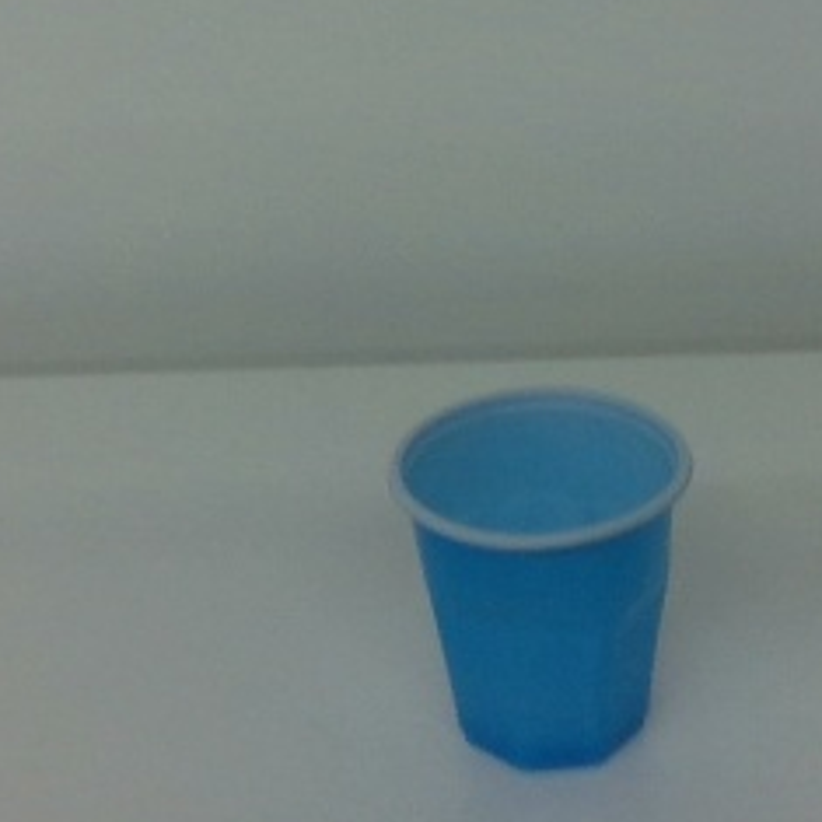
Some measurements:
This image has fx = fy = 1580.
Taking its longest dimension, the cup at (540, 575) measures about 8.9cm.
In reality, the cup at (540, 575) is 5.7cm wide.
